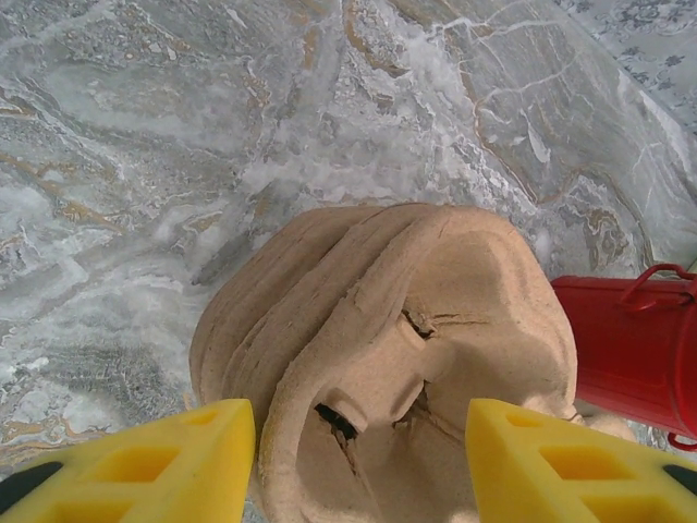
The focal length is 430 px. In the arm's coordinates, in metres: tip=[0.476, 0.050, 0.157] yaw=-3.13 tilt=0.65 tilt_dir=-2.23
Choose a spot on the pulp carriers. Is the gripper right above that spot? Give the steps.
Pulp carriers: pixel (403, 361)
Going straight down, the gripper lands at: (243, 342)
Error right in the image: about 0.041 m
Error up in the image: about 0.003 m
Image right, in the arm's axes = (cos(yaw), sin(yaw)) = (cos(-3.13), sin(-3.13)) = (-1.000, -0.012)
Image up, in the arm's axes = (-sin(yaw), cos(yaw)) = (0.012, -1.000)
Move = error right * image right + error up * image up = 0.041 * (-1.000, -0.012) + 0.003 * (0.012, -1.000) = (-0.041, -0.003) m
New position = tip + move = (0.476, 0.050) + (-0.041, -0.003) = (0.435, 0.047) m
Length of the move = sqrt((-0.041)^2 + (-0.003)^2) = 0.041 m
Lined up (within 0.02 m)? 0.041 >= 0.02, so no
